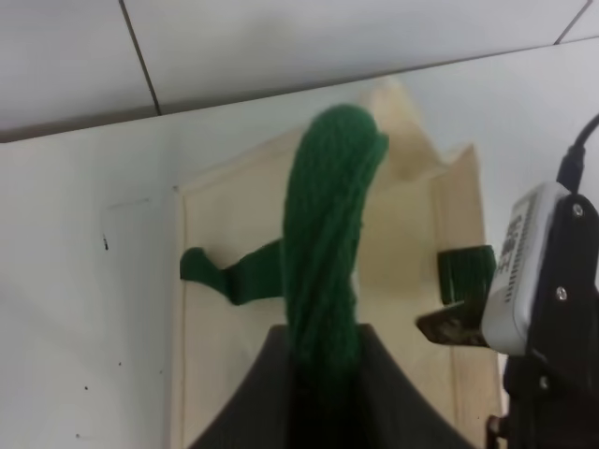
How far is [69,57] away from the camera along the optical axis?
48.9 centimetres

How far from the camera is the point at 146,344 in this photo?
471 mm

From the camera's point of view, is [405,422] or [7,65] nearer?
[405,422]

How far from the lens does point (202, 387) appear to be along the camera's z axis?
45.4 cm

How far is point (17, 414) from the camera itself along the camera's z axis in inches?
17.64

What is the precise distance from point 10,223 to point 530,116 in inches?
19.14

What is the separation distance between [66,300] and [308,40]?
314mm

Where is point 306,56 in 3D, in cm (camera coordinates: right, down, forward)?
(0.2, -16.7, 55.5)

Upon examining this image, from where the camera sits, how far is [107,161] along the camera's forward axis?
1.663 ft

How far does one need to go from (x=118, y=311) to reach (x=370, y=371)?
415 millimetres

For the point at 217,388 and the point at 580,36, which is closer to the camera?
the point at 217,388

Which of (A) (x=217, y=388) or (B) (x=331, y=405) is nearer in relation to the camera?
(B) (x=331, y=405)

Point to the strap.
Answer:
(328, 243)

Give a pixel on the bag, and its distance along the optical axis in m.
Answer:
(225,375), 0.450 m

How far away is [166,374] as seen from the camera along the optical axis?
0.466 metres

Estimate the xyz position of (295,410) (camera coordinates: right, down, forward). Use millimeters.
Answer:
(-2, 32, 100)

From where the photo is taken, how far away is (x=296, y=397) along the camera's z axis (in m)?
0.100

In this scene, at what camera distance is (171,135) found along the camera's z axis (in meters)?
0.520

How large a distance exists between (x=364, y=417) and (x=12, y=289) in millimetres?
455
